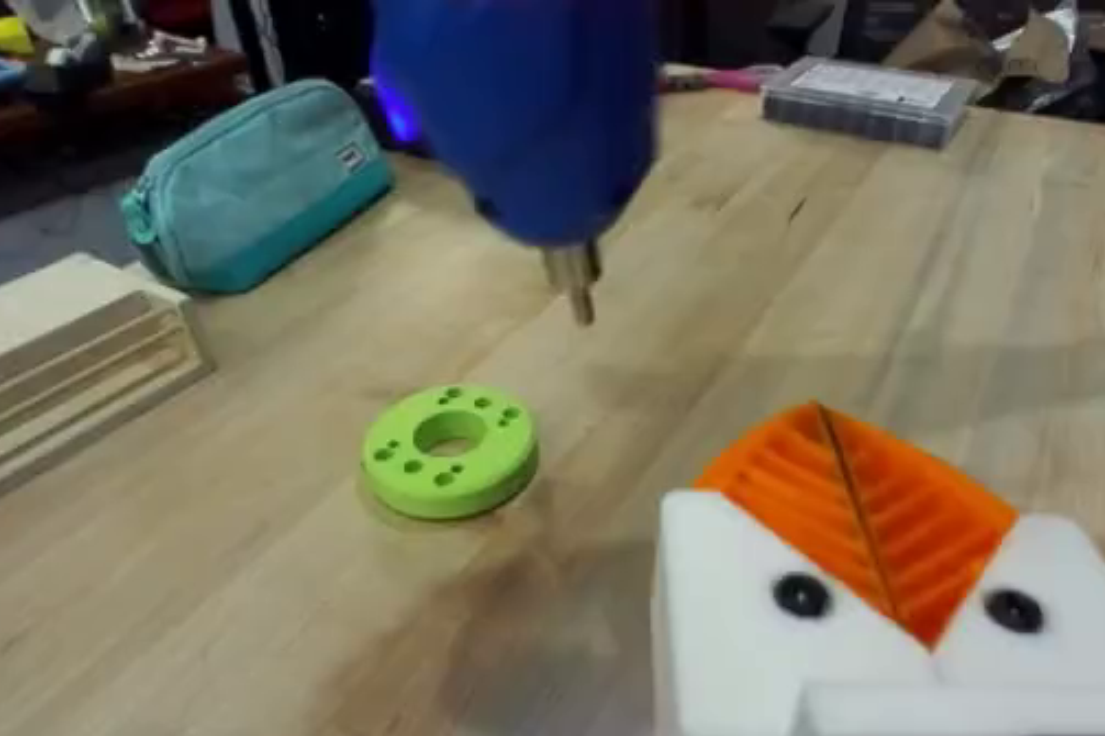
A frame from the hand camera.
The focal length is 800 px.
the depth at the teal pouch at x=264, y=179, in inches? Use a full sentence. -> The teal pouch at x=264, y=179 has a depth from the camera of 23.1in.
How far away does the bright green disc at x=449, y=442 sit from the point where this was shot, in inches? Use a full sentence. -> The depth of the bright green disc at x=449, y=442 is 17.2in.
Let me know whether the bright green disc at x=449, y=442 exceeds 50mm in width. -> yes
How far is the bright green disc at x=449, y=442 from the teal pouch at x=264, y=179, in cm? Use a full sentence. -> The distance from the bright green disc at x=449, y=442 to the teal pouch at x=264, y=179 is 29.3cm.
